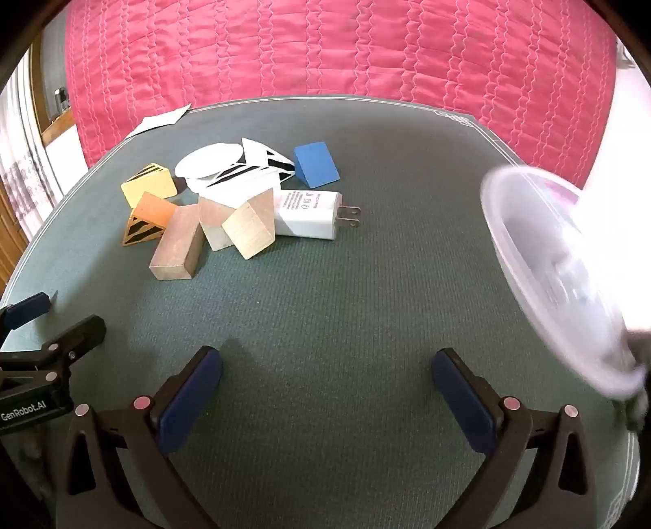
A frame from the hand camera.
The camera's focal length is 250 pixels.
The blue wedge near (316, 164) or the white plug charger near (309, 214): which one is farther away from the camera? blue wedge
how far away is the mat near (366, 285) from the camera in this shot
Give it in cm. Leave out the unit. 14.2
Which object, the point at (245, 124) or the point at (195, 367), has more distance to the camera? point at (245, 124)
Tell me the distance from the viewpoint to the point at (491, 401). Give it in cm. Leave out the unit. 6.1
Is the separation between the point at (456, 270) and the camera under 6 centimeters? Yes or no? No
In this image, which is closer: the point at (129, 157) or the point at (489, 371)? point at (489, 371)
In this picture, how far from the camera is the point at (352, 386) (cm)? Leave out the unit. 10.7
